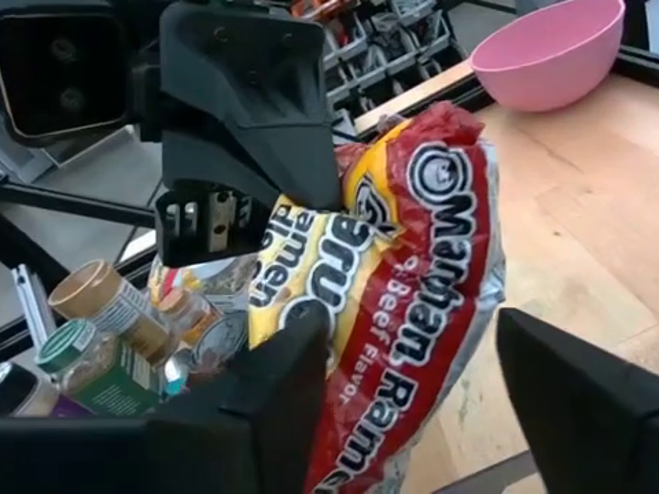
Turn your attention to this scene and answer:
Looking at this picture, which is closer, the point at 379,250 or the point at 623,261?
the point at 379,250

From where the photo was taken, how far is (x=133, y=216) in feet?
1.89

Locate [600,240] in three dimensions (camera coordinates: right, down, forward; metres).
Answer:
(0.193, -0.005, 0.300)

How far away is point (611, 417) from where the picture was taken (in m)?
0.06

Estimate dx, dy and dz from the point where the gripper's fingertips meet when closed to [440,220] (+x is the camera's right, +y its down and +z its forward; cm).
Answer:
(0.5, -2.5, -0.8)

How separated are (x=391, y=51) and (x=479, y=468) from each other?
205.8cm

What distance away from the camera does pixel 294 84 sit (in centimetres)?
16.5

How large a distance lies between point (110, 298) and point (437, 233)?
1.308ft

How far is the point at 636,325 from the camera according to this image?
24.3 centimetres

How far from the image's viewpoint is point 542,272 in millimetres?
306

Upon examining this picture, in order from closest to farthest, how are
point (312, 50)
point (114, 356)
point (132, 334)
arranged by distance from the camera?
point (312, 50) → point (114, 356) → point (132, 334)

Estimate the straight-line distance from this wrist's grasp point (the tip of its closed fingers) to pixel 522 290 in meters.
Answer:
0.23

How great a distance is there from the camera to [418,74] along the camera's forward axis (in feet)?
6.76

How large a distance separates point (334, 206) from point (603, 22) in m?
0.45

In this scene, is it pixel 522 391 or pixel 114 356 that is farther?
pixel 114 356

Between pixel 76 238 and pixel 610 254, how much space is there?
4.39 m

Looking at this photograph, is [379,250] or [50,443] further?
[379,250]

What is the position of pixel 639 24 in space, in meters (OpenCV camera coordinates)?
(0.362, -0.262, 0.488)

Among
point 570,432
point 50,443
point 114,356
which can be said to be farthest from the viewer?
point 114,356

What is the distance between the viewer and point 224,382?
0.228ft

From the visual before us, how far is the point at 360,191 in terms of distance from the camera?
0.12 meters

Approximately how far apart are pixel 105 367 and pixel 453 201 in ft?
1.13

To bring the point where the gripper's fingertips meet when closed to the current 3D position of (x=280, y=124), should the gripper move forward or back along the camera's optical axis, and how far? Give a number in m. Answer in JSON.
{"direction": "forward", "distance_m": 0.041}

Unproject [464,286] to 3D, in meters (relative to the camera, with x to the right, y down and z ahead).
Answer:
(0.031, 0.009, 0.098)

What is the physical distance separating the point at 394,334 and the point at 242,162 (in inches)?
3.46

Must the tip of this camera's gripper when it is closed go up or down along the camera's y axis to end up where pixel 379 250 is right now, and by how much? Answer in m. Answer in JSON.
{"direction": "up", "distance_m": 0.018}

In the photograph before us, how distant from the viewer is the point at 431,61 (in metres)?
2.02
